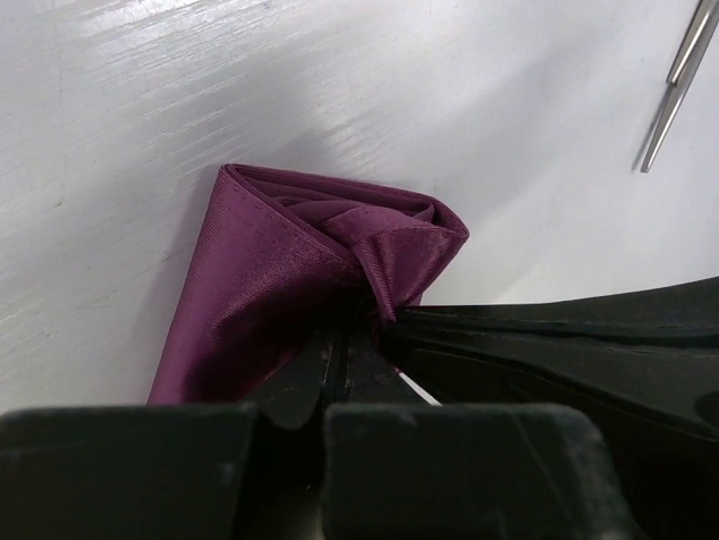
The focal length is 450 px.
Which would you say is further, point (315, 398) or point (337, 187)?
point (337, 187)

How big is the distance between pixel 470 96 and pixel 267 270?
101 mm

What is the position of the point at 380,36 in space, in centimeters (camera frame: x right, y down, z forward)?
(0.6, -6.8, 13.0)

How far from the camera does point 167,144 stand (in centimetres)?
10.7

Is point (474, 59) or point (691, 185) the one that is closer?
point (474, 59)

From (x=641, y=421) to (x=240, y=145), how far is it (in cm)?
10.9

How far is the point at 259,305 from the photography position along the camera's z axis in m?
0.114

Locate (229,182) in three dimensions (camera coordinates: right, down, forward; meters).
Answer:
(-0.032, -0.022, 0.109)

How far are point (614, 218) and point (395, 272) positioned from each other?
0.202 m

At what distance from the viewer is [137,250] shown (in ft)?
0.367

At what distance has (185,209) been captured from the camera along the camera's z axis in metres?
0.115

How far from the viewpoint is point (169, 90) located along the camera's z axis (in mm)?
103

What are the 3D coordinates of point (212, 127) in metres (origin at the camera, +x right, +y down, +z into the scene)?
(-0.037, -0.036, 0.112)

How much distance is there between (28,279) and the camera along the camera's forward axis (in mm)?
100

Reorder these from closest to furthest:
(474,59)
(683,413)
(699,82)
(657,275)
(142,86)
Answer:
(683,413) < (142,86) < (474,59) < (699,82) < (657,275)

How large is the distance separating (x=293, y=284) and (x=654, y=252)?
1.026 feet

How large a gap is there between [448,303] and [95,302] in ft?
0.445

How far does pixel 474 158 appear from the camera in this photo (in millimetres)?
172

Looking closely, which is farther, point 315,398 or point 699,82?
point 699,82

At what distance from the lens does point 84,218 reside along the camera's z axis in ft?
0.336

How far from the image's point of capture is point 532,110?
0.599 ft

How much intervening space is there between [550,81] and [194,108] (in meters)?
0.146

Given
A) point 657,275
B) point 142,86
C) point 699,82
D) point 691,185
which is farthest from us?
point 657,275
